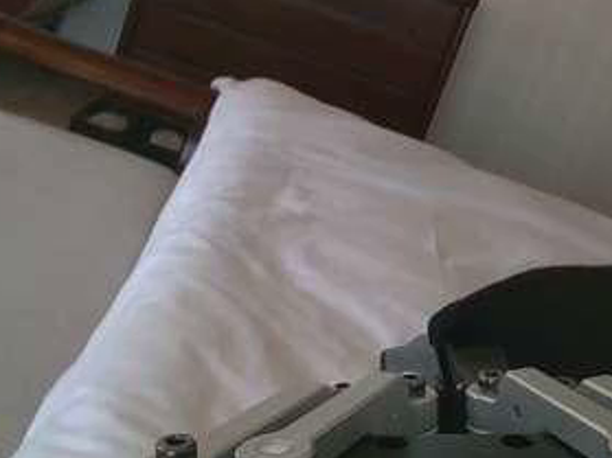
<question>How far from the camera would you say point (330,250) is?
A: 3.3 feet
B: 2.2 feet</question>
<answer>A</answer>
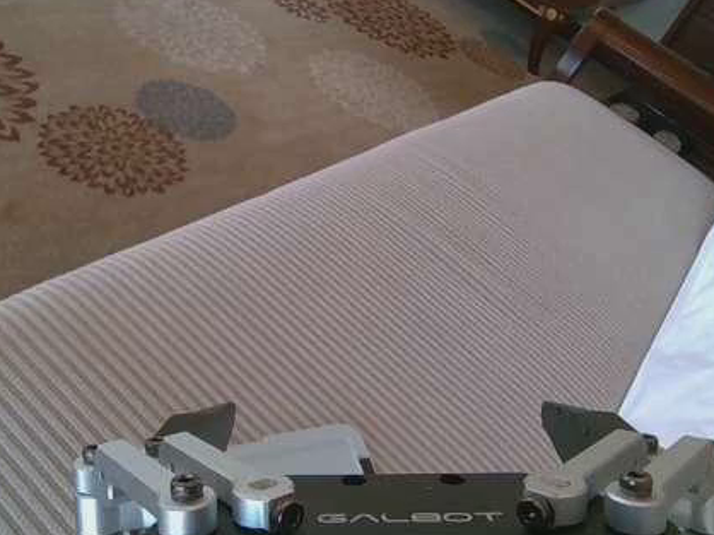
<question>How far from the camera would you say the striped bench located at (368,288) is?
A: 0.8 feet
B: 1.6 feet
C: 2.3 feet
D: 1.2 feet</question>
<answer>C</answer>
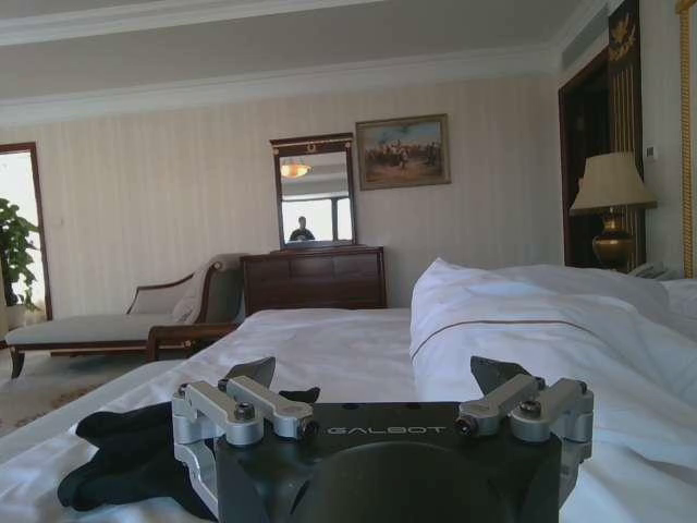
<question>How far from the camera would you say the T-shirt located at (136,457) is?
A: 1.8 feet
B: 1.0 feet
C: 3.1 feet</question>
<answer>A</answer>
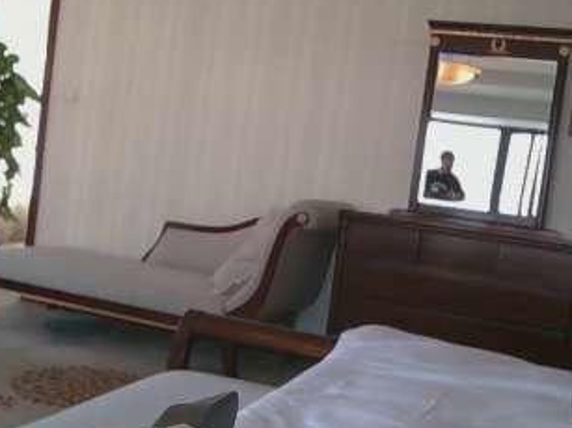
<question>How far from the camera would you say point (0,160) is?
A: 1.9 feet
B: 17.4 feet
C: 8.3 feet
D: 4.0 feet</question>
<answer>B</answer>
